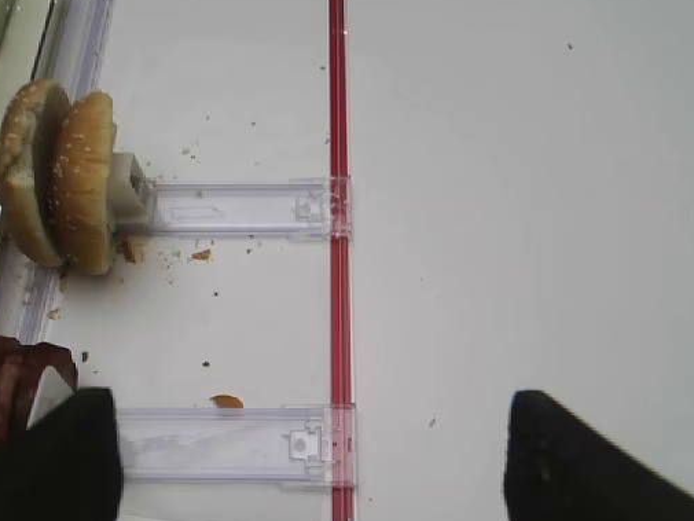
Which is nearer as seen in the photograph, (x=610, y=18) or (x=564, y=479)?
(x=564, y=479)

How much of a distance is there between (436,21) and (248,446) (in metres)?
0.31

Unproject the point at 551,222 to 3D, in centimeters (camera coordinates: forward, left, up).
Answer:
(38.7, -11.6, 2.2)

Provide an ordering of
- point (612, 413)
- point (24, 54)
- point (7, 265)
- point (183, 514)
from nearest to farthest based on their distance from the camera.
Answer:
point (183, 514) → point (612, 413) → point (7, 265) → point (24, 54)

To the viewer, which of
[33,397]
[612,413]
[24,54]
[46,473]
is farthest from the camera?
[24,54]

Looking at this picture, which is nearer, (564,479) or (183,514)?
(564,479)

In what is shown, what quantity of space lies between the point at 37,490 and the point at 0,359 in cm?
22.0

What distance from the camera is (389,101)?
0.43 meters

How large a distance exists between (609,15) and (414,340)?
27.6 centimetres

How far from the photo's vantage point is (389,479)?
318 mm

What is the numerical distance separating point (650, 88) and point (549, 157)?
8.8cm

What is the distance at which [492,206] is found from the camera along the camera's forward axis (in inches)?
15.40

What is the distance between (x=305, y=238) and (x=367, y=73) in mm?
130

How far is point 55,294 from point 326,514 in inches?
7.25

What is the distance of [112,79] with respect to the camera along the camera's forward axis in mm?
432

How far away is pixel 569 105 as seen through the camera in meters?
0.43

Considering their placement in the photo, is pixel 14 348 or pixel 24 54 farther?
pixel 24 54

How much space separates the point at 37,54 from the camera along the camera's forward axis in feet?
1.37

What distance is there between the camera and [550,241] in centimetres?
38.1

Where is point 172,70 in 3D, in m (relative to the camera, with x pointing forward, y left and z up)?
(0.436, 0.115, 0.125)

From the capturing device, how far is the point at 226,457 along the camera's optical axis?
1.047ft

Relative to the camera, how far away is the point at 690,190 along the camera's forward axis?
15.72 inches

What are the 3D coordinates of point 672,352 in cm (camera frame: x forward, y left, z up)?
(35.2, -16.5, -4.7)
